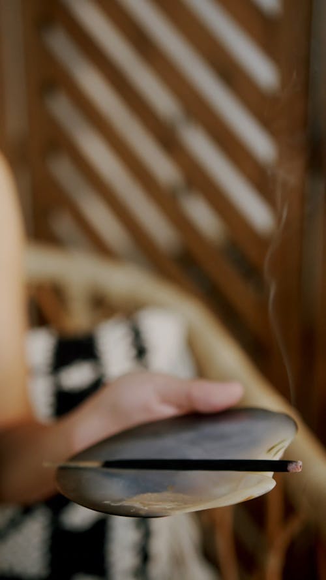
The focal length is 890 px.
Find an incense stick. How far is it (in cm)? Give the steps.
Location: (190, 465)
Opposite edges: (49, 465), (301, 465)
Span in pixels = 301 − 49 = 252 px
True span ≈ 15.0 cm
Distance from the camera = focal length × true span ÷ span in pixels = 890 × 15.0 ÷ 252 = 53.0 cm
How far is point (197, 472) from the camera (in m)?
0.526
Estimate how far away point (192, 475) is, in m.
0.524
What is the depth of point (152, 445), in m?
0.567
